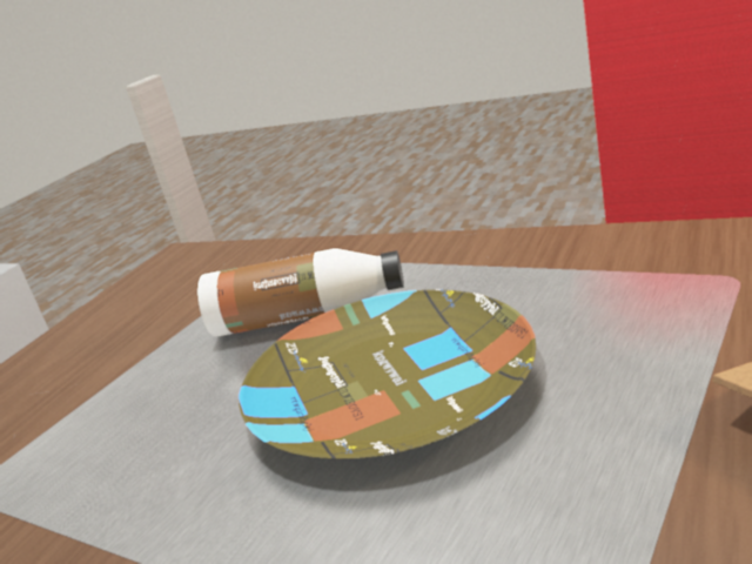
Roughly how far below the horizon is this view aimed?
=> Approx. 24°
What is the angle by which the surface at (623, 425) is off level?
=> Approx. 0°
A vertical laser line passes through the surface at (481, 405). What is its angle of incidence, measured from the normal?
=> Approx. 25°
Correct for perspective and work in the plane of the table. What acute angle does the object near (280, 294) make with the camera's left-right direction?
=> Approx. 1°
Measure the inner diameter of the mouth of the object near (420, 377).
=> Approx. 19 cm
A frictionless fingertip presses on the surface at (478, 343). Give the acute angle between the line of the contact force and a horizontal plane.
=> Approx. 70°
